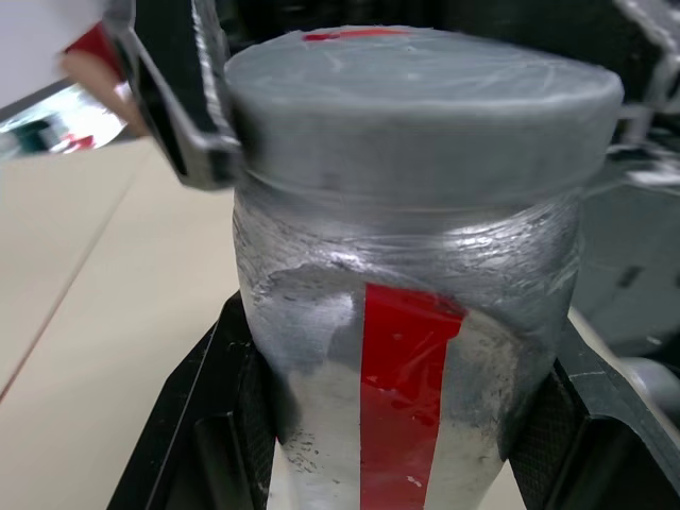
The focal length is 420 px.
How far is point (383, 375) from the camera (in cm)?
5.7
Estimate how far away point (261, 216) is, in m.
0.055
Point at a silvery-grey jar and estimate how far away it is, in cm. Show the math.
Position in the image: (405, 404)
Endpoints: (238, 268), (577, 268)
Apparent size = 577 − 238 = 339 px
Actual size ≈ 4.8 cm
Distance = focal length × actual size / apparent size = 420 × 4.8 / 339 = 5.9 cm
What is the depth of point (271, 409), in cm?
7.2
